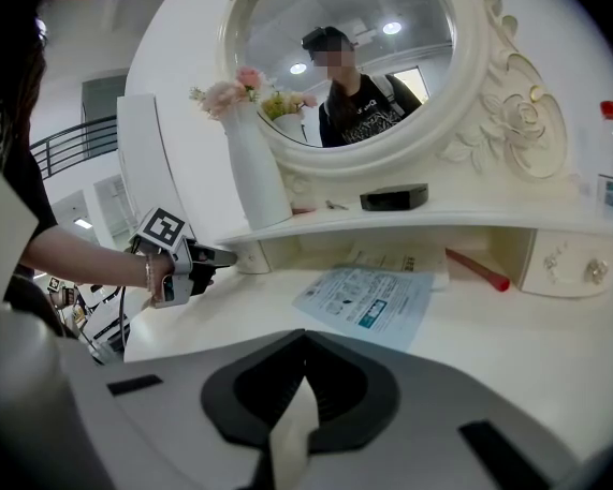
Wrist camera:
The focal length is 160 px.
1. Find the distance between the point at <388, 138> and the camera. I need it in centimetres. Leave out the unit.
19.0
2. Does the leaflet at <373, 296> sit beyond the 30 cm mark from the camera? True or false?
false
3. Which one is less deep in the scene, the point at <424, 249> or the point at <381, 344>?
point at <381, 344>
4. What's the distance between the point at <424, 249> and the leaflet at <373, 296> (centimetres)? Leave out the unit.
12.1
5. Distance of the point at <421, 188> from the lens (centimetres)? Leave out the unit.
15.5
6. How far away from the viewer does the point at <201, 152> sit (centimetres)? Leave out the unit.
53.6
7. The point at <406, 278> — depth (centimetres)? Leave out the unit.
17.8
